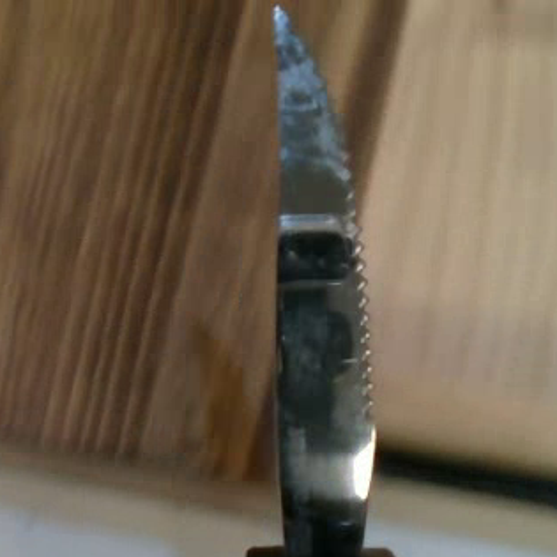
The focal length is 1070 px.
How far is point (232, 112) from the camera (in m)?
0.349
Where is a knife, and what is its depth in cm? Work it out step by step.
Pixel: (328, 434)
Edges: (279, 337), (369, 335)
Span in pixels = √((369 - 279)² + (337 - 335)²) = 90 px
Actual span ≈ 1.4 cm
Depth = focal length · actual span / span in pixels = 1070 · 1.4 / 90 = 16.6 cm
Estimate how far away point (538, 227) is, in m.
0.413
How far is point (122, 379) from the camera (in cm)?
34.6
